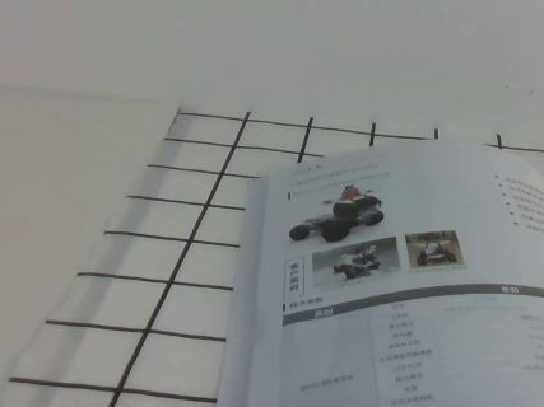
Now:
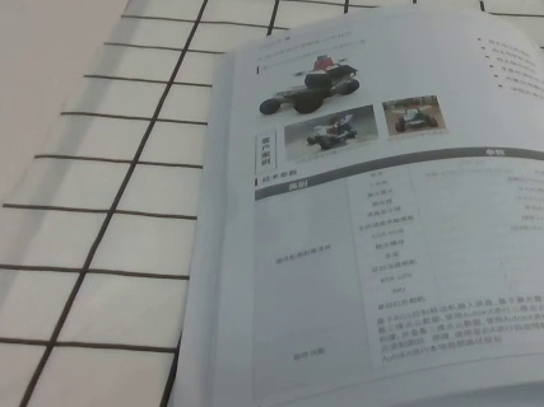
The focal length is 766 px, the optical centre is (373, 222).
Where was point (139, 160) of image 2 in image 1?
[174, 281]
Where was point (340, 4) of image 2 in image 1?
[367, 133]
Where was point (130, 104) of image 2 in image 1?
[169, 225]
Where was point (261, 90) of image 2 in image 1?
[292, 216]
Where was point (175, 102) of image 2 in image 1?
[210, 224]
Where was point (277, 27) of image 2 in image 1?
[308, 154]
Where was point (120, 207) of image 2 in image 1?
[155, 327]
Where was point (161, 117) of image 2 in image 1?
[196, 239]
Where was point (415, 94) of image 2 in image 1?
[436, 229]
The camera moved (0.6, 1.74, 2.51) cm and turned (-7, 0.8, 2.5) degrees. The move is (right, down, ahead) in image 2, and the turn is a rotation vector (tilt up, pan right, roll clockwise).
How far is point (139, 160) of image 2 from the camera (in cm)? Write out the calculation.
Same point in image 1: (174, 281)
Lens distortion: small
Without the rotation = (174, 281) rotated by (7, -0.8, -2.5) degrees = (164, 196)
Shift in y = 196 − 160 = 36 px
Pixels from centre = 196 − 222 = -26 px
Depth = (focal length × move down − pixels from centre × move ahead) / shift = (766 × 1.74 − (-26) × 2.51) / 36 = (1332.84 − (-65.26)) / 36 = 1398.1 / 36 = 38.8 cm
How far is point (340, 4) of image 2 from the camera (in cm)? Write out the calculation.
Same point in image 1: (367, 133)
Lens distortion: small
Without the rotation = (367, 133) rotated by (7, -0.8, -2.5) degrees = (350, 37)
Shift in y = 37 − 4 = 33 px
Pixels from centre = 37 − 222 = -185 px
Depth = (focal length × move down − pixels from centre × move ahead) / shift = (766 × 1.74 − (-185) × 2.51) / 33 = (1332.84 − (-464.35)) / 33 = 1797.19 / 33 = 54.5 cm
